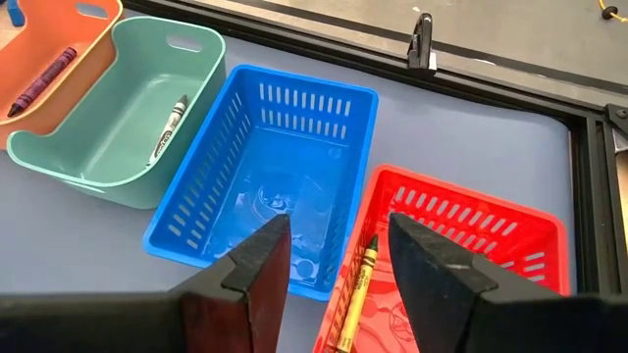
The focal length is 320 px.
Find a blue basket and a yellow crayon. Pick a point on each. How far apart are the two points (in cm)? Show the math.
Blue basket: pixel (278, 155), depth ~ 26.9 cm
Yellow crayon: pixel (360, 288), depth ~ 20.8 cm
Difference across the image ~ 10.9 cm
Depth difference = 26.9 - 20.8 = 6.1 cm
Distance = sqrt(difference across the image**2 + depth difference**2) = sqrt(10.9**2 + 6.1**2) = 12.5 cm
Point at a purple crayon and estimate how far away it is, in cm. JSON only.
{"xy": [44, 79], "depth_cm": 29.4}
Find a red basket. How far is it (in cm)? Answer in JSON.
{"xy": [508, 231], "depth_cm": 20.0}
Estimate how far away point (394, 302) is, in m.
0.21
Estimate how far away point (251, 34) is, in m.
0.34
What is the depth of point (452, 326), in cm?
7.0
